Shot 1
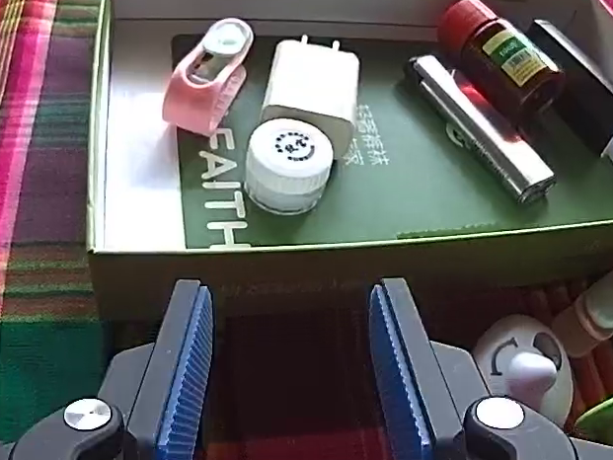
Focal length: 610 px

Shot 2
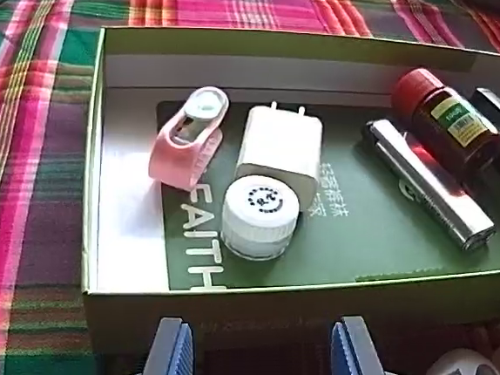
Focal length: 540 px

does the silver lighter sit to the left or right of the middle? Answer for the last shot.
right
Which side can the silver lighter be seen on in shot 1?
right
